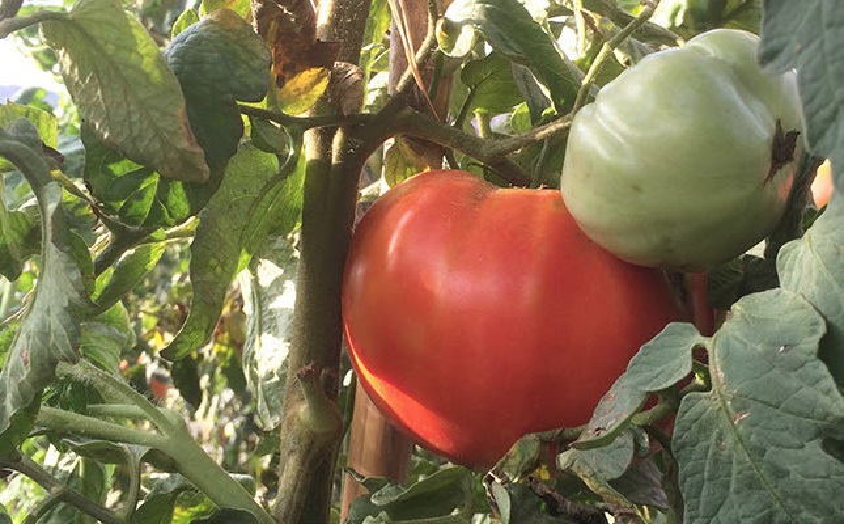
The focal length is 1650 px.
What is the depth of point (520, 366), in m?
0.483
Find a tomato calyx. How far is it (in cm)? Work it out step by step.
Pixel: (781, 149)
Edge pixels: (767, 184), (789, 130)
Size in pixels = sqrt((789 - 767)**2 + (184 - 130)**2) = 58 px
Real size ~ 1.6 cm
Depth = focal length * real size / size in pixels = 1650 * 1.6 / 58 = 45.5 cm
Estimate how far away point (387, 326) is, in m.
0.502
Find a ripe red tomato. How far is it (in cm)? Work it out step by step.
Pixel: (490, 313)
Edge pixels: (346, 284), (654, 334)
Size in pixels = sqrt((654 - 346)**2 + (334 - 284)**2) = 312 px
Real size ~ 9.3 cm
Depth = focal length * real size / size in pixels = 1650 * 9.3 / 312 = 49.2 cm
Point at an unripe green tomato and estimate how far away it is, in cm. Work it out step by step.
Pixel: (685, 155)
Edge pixels: (593, 239), (792, 74)
Size in pixels = sqrt((792 - 593)**2 + (239 - 74)**2) = 259 px
Real size ~ 7.0 cm
Depth = focal length * real size / size in pixels = 1650 * 7.0 / 259 = 44.6 cm
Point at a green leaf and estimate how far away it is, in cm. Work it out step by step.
Pixel: (220, 245)
Edge pixels: (178, 358), (254, 148)
Size in pixels = sqrt((254 - 178)**2 + (358 - 148)**2) = 223 px
Real size ~ 7.2 cm
Depth = focal length * real size / size in pixels = 1650 * 7.2 / 223 = 53.3 cm
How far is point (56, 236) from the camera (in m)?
0.451
